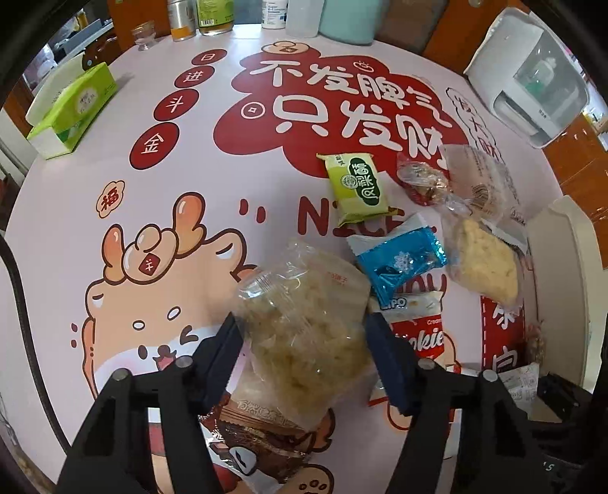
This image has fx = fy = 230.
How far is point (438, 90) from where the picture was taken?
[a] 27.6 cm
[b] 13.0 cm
a
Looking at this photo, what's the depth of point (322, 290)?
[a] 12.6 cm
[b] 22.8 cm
a
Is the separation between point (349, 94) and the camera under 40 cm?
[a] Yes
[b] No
a
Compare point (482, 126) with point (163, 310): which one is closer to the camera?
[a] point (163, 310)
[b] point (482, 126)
a
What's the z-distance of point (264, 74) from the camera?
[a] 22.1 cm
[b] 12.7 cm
a
